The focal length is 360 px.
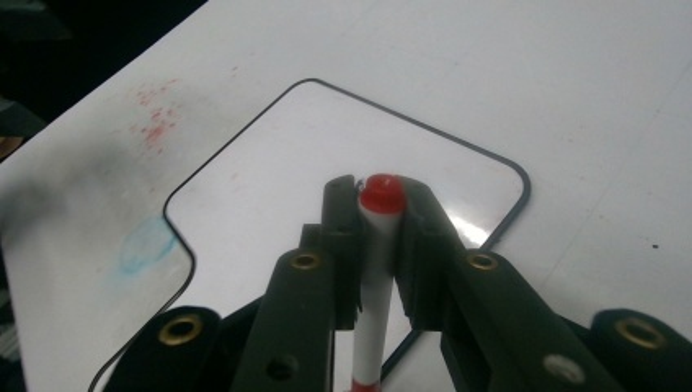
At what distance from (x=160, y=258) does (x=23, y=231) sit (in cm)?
17.8

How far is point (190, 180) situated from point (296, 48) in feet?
0.529

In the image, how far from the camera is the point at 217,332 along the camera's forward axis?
5.7 centimetres

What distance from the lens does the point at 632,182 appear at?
6.60 inches

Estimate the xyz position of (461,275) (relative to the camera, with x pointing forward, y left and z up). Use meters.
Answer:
(0.069, -0.023, -0.015)

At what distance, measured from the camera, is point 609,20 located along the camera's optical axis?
0.229 meters

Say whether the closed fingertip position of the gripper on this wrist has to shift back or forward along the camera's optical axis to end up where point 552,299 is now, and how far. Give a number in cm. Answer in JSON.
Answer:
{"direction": "forward", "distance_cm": 3.9}

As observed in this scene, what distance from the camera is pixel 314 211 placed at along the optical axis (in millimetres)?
215

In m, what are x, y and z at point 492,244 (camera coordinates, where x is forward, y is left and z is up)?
(0.170, -0.071, -0.023)

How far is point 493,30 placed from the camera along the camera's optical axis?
0.260m

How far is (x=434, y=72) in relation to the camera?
0.254 meters

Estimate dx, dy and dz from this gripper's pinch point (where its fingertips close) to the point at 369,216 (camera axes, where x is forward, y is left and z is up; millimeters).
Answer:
(-22, 3, 1)

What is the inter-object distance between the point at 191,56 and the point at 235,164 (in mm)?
212

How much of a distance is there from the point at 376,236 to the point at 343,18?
30.5cm

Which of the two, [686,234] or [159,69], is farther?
[159,69]

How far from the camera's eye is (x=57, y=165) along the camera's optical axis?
360 mm

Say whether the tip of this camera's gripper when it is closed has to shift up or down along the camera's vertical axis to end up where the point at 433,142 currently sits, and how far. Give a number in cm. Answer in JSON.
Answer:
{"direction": "up", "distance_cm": 3.8}

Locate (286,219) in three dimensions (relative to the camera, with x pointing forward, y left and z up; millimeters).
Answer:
(218, 36, -15)

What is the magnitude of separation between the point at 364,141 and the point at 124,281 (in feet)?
0.616

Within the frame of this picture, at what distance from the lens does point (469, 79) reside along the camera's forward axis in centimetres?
24.0

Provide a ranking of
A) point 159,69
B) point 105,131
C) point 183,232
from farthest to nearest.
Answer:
point 159,69, point 105,131, point 183,232

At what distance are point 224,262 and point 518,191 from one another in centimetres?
17.1

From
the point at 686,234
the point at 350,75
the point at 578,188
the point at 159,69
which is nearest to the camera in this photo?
the point at 686,234

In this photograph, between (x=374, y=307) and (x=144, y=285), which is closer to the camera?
(x=374, y=307)

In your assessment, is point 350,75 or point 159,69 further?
point 159,69

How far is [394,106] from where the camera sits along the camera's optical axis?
0.812ft

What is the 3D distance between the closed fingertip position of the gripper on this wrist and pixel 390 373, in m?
0.083
